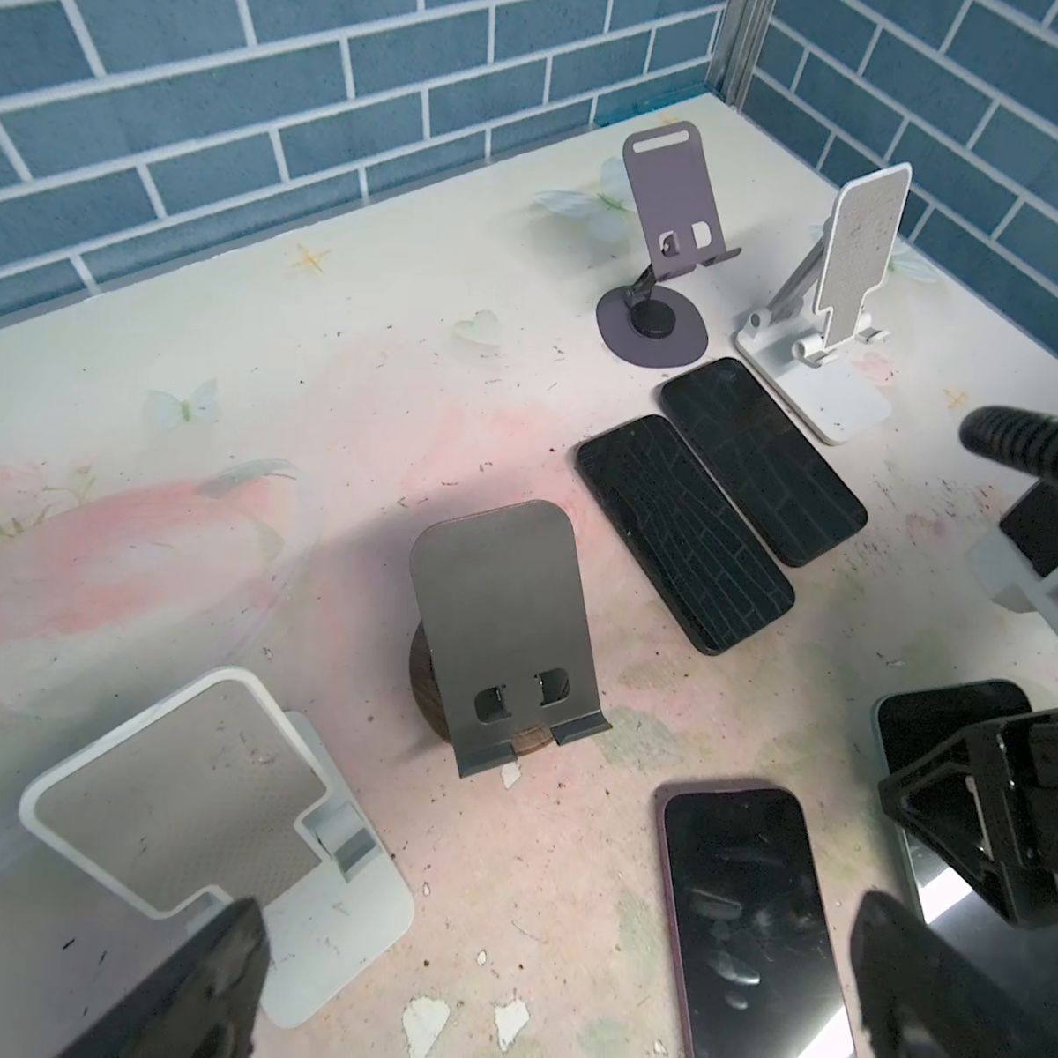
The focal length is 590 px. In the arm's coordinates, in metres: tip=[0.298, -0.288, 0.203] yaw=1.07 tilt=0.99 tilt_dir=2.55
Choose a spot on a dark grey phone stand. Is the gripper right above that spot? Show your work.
Dark grey phone stand: at (501, 631)
Where the gripper would land: (502, 919)
Gap right in the picture: about -0.008 m
Gap up in the picture: about 0.095 m
Picture right, in the arm's axes = (cos(yaw), sin(yaw)) = (cos(1.07), sin(1.07)) = (0.480, 0.877)
Picture up, in the arm's axes = (-sin(yaw), cos(yaw)) = (-0.877, 0.480)
Move = gap right * picture right + gap up * picture up = -0.008 * (0.480, 0.877) + 0.095 * (-0.877, 0.480) = (-0.087, 0.039) m
Goal = tip + move = (0.298, -0.288) + (-0.087, 0.039) = (0.211, -0.249) m
Length of the move = sqrt((-0.087)^2 + 0.039^2) = 0.095 m
Lined up (within 0.02 m)? 0.095 >= 0.02, so no
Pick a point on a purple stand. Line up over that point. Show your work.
Purple stand: at (675, 210)
Where the gripper would land: (502, 919)
Gap right in the picture: about 0.090 m
Gap up in the picture: about 0.363 m
Picture right, in the arm's axes = (cos(yaw), sin(yaw)) = (cos(1.07), sin(1.07)) = (0.480, 0.877)
Picture up, in the arm's axes = (-sin(yaw), cos(yaw)) = (-0.877, 0.480)
Move = gap right * picture right + gap up * picture up = 0.090 * (0.480, 0.877) + 0.363 * (-0.877, 0.480) = (-0.275, 0.253) m
Goal = tip + move = (0.298, -0.288) + (-0.275, 0.253) = (0.023, -0.035) m
Length of the move = sqrt((-0.275)^2 + 0.253^2) = 0.374 m
Lined up before moving (within 0.02 m)? 0.374 >= 0.02, so no
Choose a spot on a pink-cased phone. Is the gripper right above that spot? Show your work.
Pink-cased phone: at (739, 906)
Where the gripper would land: (502, 919)
Gap right in the picture: about 0.105 m
Gap up in the picture: about 0.004 m
Picture right, in the arm's axes = (cos(yaw), sin(yaw)) = (cos(1.07), sin(1.07)) = (0.480, 0.877)
Picture up, in the arm's axes = (-sin(yaw), cos(yaw)) = (-0.877, 0.480)
Move = gap right * picture right + gap up * picture up = 0.105 * (0.480, 0.877) + 0.004 * (-0.877, 0.480) = (0.047, 0.094) m
Goal = tip + move = (0.298, -0.288) + (0.047, 0.094) = (0.345, -0.194) m
Length of the move = sqrt(0.047^2 + 0.094^2) = 0.105 m
Lined up (within 0.02 m)? 0.105 >= 0.02, so no
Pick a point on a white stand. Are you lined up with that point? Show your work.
White stand: at (190, 805)
Where the gripper would land: (502, 919)
Gap right in the picture: about -0.099 m
Gap up in the picture: about 0.028 m
Picture right, in the arm's axes = (cos(yaw), sin(yaw)) = (cos(1.07), sin(1.07)) = (0.480, 0.877)
Picture up, in the arm's axes = (-sin(yaw), cos(yaw)) = (-0.877, 0.480)
Move = gap right * picture right + gap up * picture up = -0.099 * (0.480, 0.877) + 0.028 * (-0.877, 0.480) = (-0.072, -0.073) m
Goal = tip + move = (0.298, -0.288) + (-0.072, -0.073) = (0.226, -0.361) m
Length of the move = sqrt((-0.072)^2 + (-0.073)^2) = 0.103 m
Lined up (within 0.02 m)? 0.103 >= 0.02, so no
